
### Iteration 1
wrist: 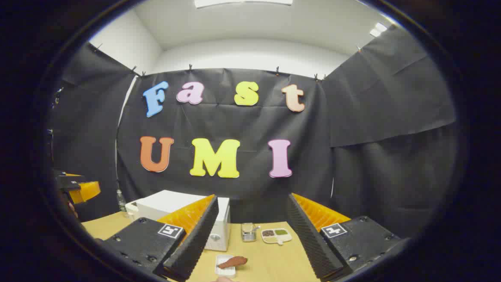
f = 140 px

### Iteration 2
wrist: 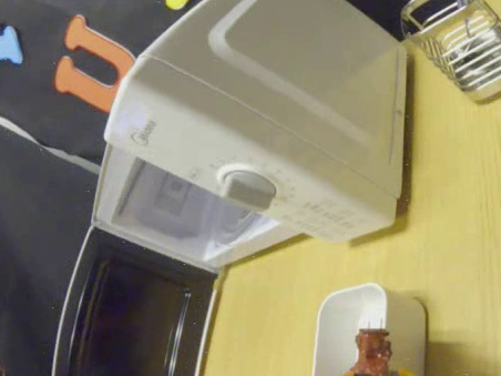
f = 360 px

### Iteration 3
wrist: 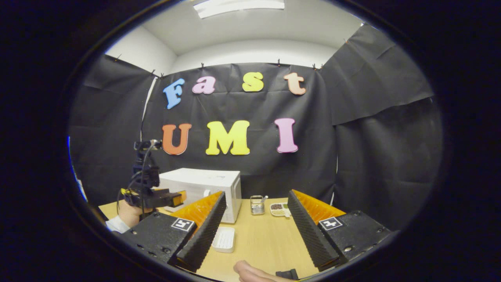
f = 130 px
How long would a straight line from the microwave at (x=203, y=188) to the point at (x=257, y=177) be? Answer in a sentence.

The distance of the microwave at (x=203, y=188) from the point at (x=257, y=177) is about 508 mm.

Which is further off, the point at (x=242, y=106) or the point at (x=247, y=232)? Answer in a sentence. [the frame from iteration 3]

Between the point at (x=242, y=106) and the point at (x=247, y=232), the greater distance from the camera belongs to the point at (x=242, y=106).

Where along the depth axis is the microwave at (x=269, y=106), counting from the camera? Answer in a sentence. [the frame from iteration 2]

Relative to the camera, the microwave at (x=269, y=106) sits at a depth of 246 mm.

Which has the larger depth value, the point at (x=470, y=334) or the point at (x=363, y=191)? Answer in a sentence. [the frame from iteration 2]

Checking the point at (x=470, y=334) against the point at (x=363, y=191), the farther from the camera turns out to be the point at (x=363, y=191).

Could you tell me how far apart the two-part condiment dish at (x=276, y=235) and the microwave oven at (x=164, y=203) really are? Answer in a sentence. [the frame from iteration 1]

The estimated distance from the microwave oven at (x=164, y=203) to the two-part condiment dish at (x=276, y=235) is 623 mm.

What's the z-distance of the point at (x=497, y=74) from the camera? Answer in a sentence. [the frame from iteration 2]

As far as I can tell, the point at (x=497, y=74) is 228 mm from the camera.

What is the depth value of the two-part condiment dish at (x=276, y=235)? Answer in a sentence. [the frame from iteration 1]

The camera's distance to the two-part condiment dish at (x=276, y=235) comes out to 590 mm.

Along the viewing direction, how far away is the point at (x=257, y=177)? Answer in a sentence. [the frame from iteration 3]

As far as I can tell, the point at (x=257, y=177) is 926 mm from the camera.

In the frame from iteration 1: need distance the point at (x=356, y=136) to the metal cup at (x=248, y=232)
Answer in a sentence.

distance from the point at (x=356, y=136) to the metal cup at (x=248, y=232) is roughly 926 mm

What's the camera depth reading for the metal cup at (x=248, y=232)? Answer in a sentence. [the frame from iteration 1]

Seen from the camera, the metal cup at (x=248, y=232) lies at a depth of 580 mm.

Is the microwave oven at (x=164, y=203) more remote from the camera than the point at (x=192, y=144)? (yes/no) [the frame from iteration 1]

no

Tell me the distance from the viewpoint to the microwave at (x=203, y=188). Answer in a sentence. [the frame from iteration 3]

The distance between the lens and the microwave at (x=203, y=188) is 495 mm.

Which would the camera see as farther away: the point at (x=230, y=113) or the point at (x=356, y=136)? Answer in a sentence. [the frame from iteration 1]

Of the pair the point at (x=230, y=113) and the point at (x=356, y=136), the one farther out is the point at (x=230, y=113).

